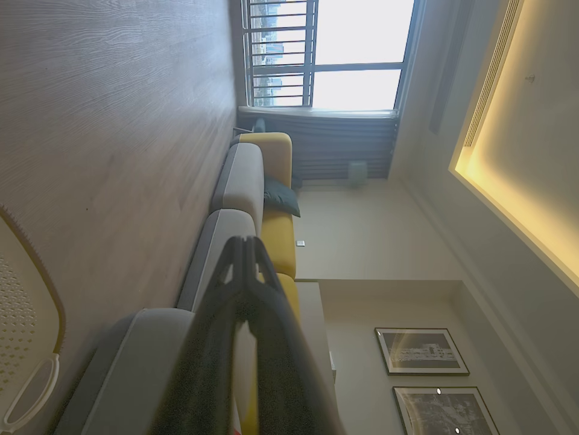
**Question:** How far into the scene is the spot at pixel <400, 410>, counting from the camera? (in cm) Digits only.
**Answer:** 240.0

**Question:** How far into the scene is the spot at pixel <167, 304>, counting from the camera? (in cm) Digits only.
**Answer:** 128.8

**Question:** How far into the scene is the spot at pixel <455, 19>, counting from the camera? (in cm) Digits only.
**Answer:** 334.8

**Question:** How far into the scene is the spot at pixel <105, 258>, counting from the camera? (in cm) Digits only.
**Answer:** 80.4

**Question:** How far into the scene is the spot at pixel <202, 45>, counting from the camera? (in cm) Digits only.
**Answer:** 192.8

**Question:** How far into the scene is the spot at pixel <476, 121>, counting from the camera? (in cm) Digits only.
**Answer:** 346.1

